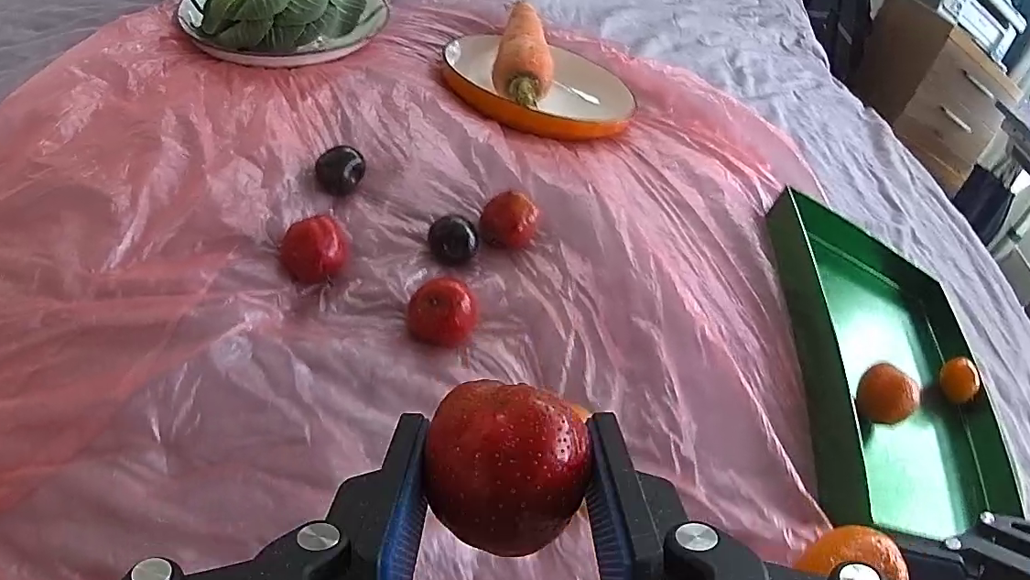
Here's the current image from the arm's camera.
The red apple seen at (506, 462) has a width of 3.1 cm.
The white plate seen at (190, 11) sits 39.1 cm from the camera.
